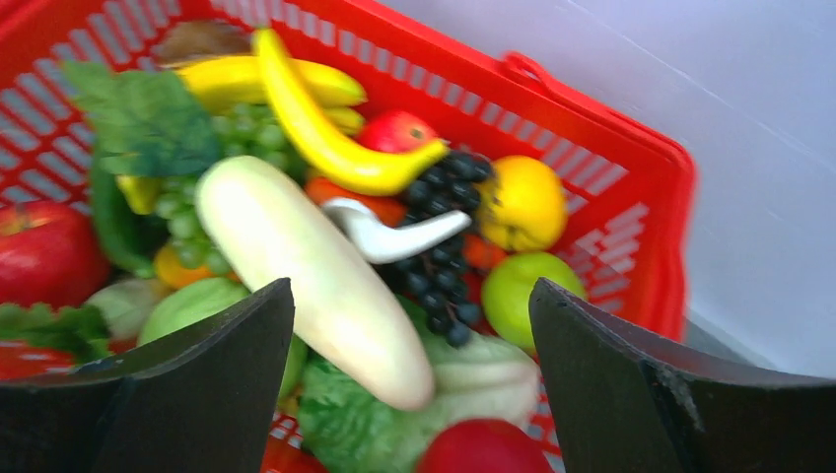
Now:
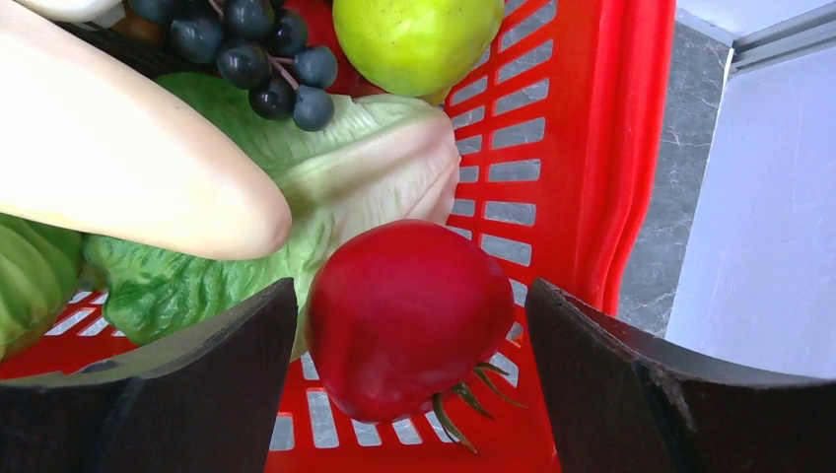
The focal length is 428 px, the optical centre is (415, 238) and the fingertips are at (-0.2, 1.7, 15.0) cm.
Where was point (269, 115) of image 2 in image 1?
[434, 330]
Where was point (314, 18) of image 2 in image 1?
[472, 287]
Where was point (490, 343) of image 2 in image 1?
out of view
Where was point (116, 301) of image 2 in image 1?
[304, 408]
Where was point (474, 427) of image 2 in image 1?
out of view
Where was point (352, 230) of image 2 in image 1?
[459, 417]
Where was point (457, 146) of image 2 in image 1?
[537, 386]
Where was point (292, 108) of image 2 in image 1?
[448, 331]
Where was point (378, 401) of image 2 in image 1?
out of view
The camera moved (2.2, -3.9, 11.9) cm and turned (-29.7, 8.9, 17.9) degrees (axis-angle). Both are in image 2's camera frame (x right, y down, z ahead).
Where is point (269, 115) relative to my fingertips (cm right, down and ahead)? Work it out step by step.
In image 1: (434, 330)
Lens distortion: small
Corrected for the turn = (434, 330) rotated by (29.7, -8.9, -17.9) degrees = (359, 106)
Disparity in x = 359 - 269 = 90 px
Pixels from centre = 359 - 415 = -56 px
Depth = (focal length * move right - pixels from centre * move ahead) / disparity = (428 * 2.2 - (-56) * 11.9) / 90 = (941.6 - (-666.4)) / 90 = 1608 / 90 = 17.9 cm
Right of the camera = (x - centre x) * depth / focal length = (269 - 415) * 17.9 / 428 = -6.1 cm
Down from the camera = (y - centre y) * depth / focal length = (115 - 238) * 17.9 / 428 = -5.1 cm
From the fingertips = (right, down, depth) - fingertips = (-6.1, -5.1, 17.9) - (-0.2, 1.7, 15.0) = (-5.9, -6.8, 2.9) cm
Would the fingertips close on that exact spot? no
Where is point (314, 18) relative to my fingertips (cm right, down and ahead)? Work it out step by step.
In image 1: (472, 287)
Lens distortion: small
Corrected for the turn = (472, 287) rotated by (29.7, -8.9, -17.9) degrees = (383, 48)
Disparity in x = 383 - 314 = 69 px
Pixels from centre = 383 - 415 = -32 px
Depth = (focal length * move right - pixels from centre * move ahead) / disparity = (428 * 2.2 - (-32) * 11.9) / 69 = (941.6 - (-380.8)) / 69 = 1322.4 / 69 = 19.2 cm
Right of the camera = (x - centre x) * depth / focal length = (314 - 415) * 19.2 / 428 = -4.5 cm
Down from the camera = (y - centre y) * depth / focal length = (18 - 238) * 19.2 / 428 = -9.9 cm
From the fingertips = (right, down, depth) - fingertips = (-4.5, -9.9, 19.2) - (-0.2, 1.7, 15.0) = (-4.3, -11.6, 4.2) cm
Would the fingertips close on that exact spot? no
